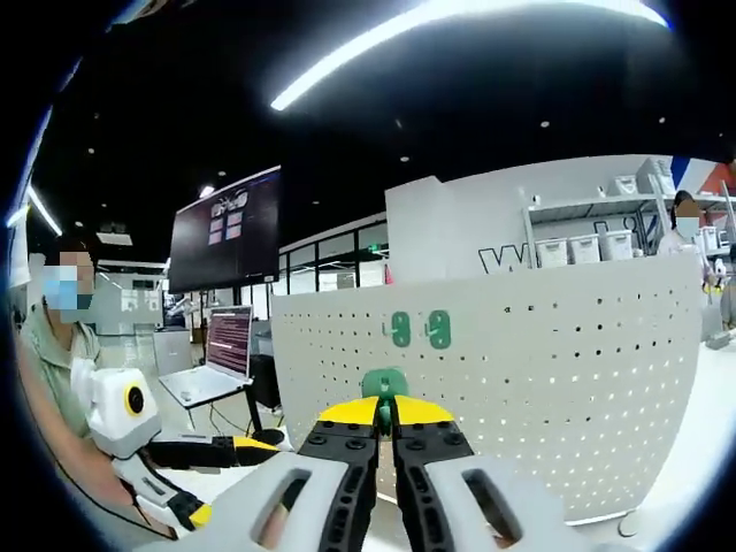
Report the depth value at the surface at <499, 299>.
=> Approximately 0.230m.
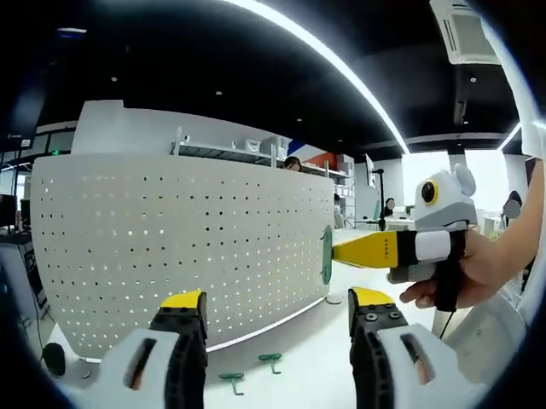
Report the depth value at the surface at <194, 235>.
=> Approximately 0.264m.
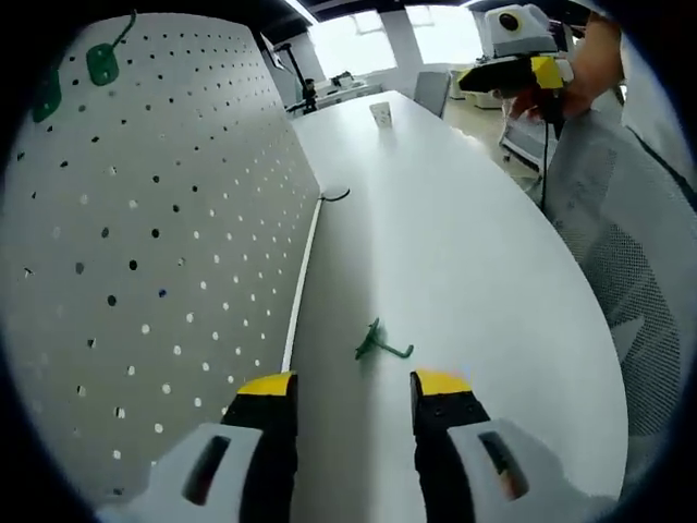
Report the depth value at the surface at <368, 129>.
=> Approximately 0.691m.
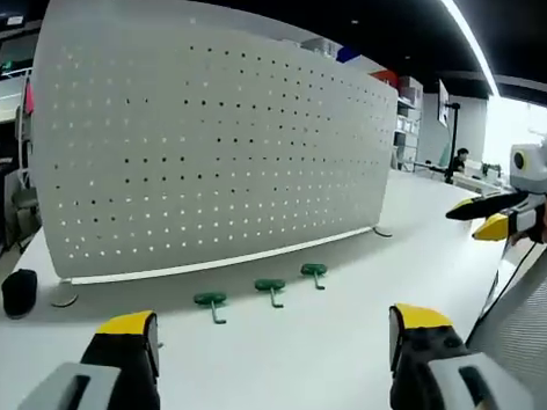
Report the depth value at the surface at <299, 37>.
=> Approximately 2.884m.
